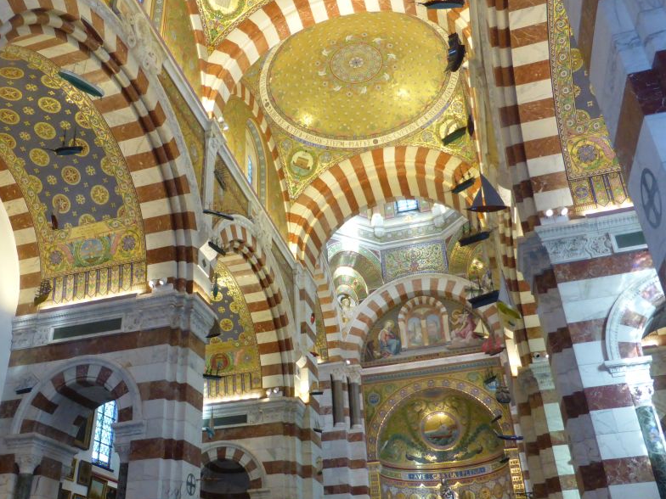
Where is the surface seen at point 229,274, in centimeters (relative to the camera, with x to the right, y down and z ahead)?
(-233, 57, 1417)

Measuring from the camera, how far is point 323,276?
2056 cm

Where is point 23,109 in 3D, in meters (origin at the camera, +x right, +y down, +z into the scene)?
(-4.77, -2.17, 9.62)

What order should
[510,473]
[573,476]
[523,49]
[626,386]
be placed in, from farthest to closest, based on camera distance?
[510,473], [573,476], [523,49], [626,386]

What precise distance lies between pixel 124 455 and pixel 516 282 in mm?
8189

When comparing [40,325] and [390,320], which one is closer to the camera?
[40,325]

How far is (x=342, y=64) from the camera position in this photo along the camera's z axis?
50.9 ft

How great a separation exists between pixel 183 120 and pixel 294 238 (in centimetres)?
632

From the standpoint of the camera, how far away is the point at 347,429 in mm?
19493

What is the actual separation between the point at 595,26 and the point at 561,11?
4.87m

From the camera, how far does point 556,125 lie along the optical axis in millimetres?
9031

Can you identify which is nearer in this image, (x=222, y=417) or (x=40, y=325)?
(x=40, y=325)

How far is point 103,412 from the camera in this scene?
41.2 feet

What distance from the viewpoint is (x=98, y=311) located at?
989 centimetres

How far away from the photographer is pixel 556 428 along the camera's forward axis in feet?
38.2

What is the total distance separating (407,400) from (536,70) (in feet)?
58.8

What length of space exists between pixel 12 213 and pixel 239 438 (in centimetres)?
652

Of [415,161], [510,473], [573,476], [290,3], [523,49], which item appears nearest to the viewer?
[523,49]

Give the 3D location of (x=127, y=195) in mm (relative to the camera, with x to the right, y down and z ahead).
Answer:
(-3371, -885, 10281)

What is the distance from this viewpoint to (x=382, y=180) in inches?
683

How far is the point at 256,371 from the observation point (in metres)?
14.3

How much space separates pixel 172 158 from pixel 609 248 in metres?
6.56

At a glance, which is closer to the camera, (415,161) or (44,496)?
(44,496)
